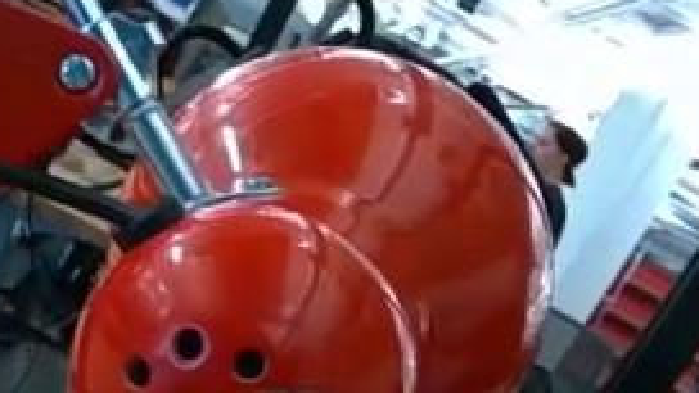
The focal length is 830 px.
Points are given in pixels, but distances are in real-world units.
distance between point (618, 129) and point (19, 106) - 5.16 m
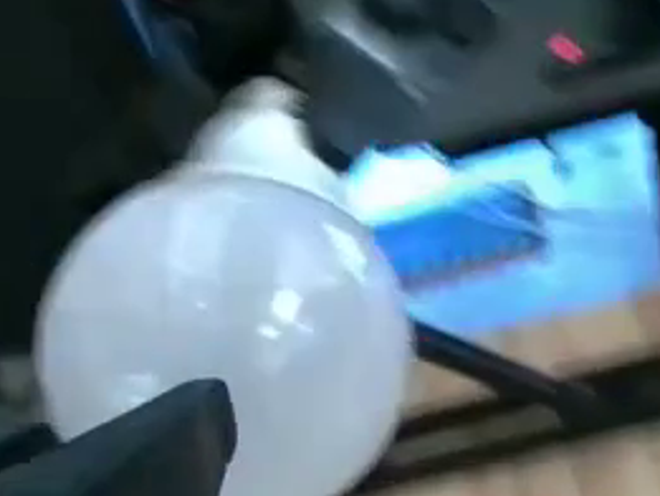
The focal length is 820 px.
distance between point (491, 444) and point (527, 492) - 0.05 m
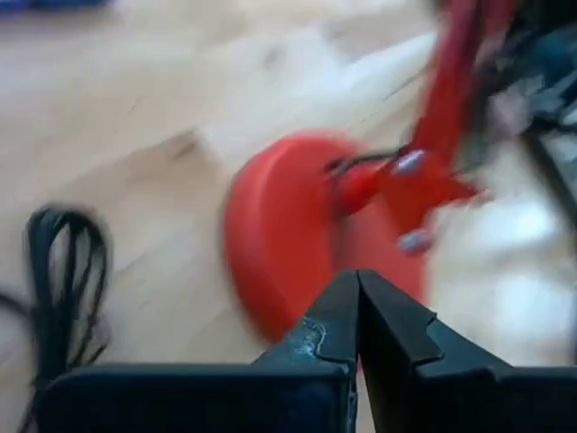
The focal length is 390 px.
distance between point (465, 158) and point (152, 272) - 0.16 m
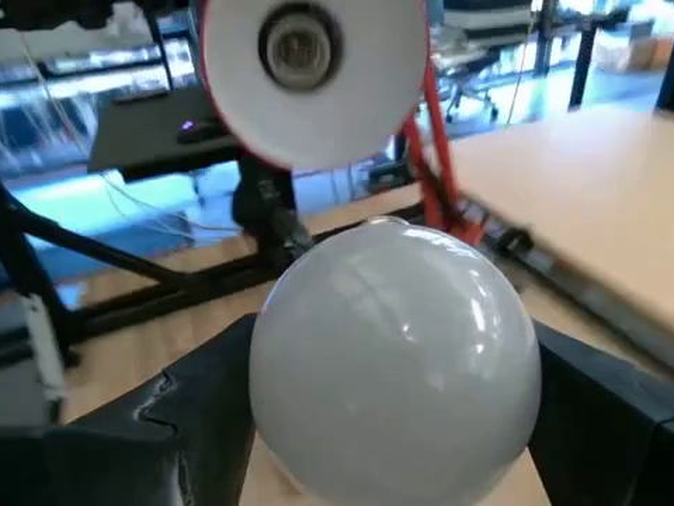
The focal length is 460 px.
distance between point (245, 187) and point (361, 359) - 0.68 m
